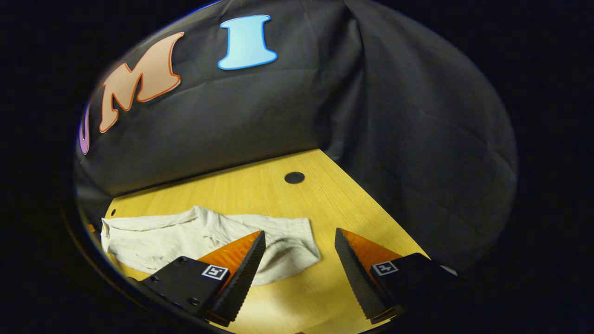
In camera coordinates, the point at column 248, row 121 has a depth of 35.2 cm.
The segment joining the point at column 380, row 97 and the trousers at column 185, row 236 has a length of 71.9 cm.
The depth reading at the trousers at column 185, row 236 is 21.6 cm.
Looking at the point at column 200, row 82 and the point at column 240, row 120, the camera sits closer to the point at column 200, row 82.
